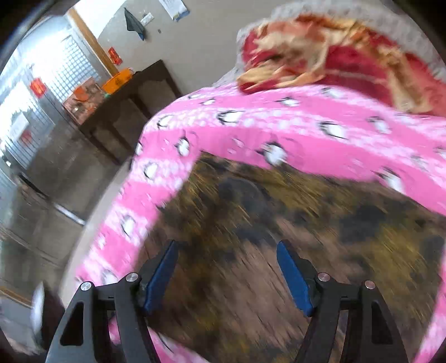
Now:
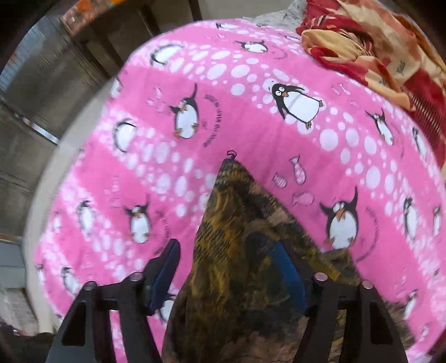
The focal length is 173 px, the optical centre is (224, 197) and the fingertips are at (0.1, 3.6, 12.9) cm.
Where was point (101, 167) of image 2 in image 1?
[138, 192]
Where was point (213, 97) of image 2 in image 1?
[193, 131]
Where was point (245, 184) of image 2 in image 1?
[210, 158]
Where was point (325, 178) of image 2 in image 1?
[253, 138]
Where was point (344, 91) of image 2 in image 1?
[259, 99]
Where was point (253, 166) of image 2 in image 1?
[215, 150]
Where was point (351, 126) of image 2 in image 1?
[263, 111]
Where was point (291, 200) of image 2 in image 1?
[240, 156]
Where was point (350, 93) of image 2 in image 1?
[263, 98]
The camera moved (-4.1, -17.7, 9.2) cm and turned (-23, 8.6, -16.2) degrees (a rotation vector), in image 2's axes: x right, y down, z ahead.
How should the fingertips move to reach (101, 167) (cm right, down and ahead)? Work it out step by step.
Match in image 1: (138, 192)
Lens distortion: large, but it mostly cancels out here
With the camera's turn undone = (138, 192) rotated by (23, -8.6, 16.2) degrees = (105, 78)
Shift in y = 78 - 167 = -89 px
Pixels from centre = 78 - 197 = -119 px
Depth = (focal length * move down - pixels from centre * move ahead) / shift = (173 * (-17.7) - (-119) * 9.2) / (-89) = (-3062.1 - (-1094.8)) / (-89) = -1967.3 / (-89) = 22.1 cm
Right of the camera ≈ -19.6 cm
Down from the camera ≈ -4.7 cm
From the fingertips = (right, down, depth) - fingertips = (-19.6, -4.7, 22.1) - (0.1, 3.6, 12.9) = (-19.7, -8.3, 9.2) cm
Would closing now pinch that exact spot? no
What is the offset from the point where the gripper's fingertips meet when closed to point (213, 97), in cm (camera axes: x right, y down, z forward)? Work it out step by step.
Match in image 1: (193, 131)
Lens distortion: large, but it mostly cancels out here
With the camera's turn undone = (193, 131) rotated by (23, -8.6, 16.2) degrees = (190, 13)
Shift in y = 13 - 97 = -84 px
Pixels from centre = 13 - 197 = -184 px
Depth = (focal length * move down - pixels from centre * move ahead) / shift = (173 * (-17.7) - (-184) * 9.2) / (-84) = (-3062.1 - (-1692.8)) / (-84) = -1369.3 / (-84) = 16.3 cm
Right of the camera ≈ -1.2 cm
Down from the camera ≈ -10.8 cm
From the fingertips = (right, down, depth) - fingertips = (-1.2, -10.8, 16.3) - (0.1, 3.6, 12.9) = (-1.3, -14.4, 3.4) cm
Would closing now pinch that exact spot? no
